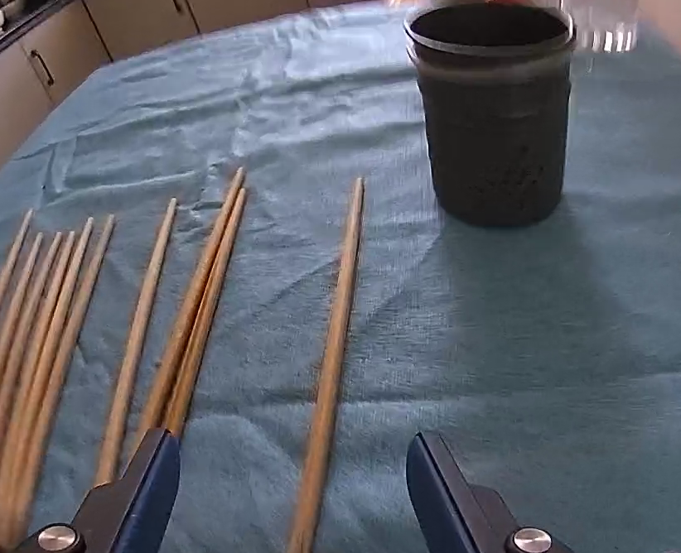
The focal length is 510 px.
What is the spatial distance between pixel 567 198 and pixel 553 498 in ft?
0.552

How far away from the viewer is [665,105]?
31.2cm

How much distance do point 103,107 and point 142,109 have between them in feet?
0.258

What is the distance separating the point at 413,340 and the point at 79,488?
0.541ft

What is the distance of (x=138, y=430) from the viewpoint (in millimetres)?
206

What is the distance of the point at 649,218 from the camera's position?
0.242 m

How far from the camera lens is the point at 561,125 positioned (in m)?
0.220

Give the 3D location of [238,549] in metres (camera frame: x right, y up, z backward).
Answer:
(-0.036, -0.101, -0.166)

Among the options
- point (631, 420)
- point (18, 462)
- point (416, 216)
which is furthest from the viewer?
point (416, 216)

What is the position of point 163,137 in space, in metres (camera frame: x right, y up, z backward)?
(-0.150, 0.122, -0.409)

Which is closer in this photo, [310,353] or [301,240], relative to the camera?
[310,353]

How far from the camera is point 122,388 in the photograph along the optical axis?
224 millimetres

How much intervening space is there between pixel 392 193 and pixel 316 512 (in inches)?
7.28

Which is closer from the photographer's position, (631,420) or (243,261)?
(631,420)

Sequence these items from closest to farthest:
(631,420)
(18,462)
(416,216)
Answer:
(631,420) → (18,462) → (416,216)

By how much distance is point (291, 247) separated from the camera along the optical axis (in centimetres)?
27.7

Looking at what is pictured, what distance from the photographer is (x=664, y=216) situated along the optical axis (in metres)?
0.241

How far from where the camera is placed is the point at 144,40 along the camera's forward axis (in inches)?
58.78

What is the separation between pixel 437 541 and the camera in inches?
3.54

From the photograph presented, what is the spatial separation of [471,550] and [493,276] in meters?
0.175

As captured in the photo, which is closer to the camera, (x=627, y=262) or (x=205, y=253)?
(x=627, y=262)

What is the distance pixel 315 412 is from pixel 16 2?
1.884m

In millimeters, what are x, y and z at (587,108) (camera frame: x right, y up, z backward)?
(180, 122, -323)
